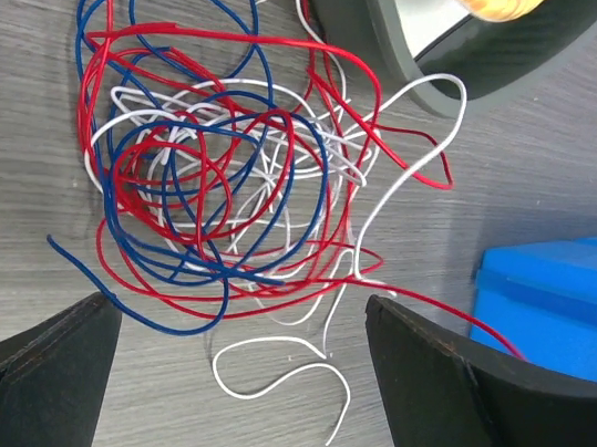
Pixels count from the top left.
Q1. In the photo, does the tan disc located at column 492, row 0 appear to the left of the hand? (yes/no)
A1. No.

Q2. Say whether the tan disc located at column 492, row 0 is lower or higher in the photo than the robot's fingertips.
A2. Higher.

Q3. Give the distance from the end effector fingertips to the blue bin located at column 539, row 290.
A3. 26 cm.

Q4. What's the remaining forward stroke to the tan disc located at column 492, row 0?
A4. 10 cm.

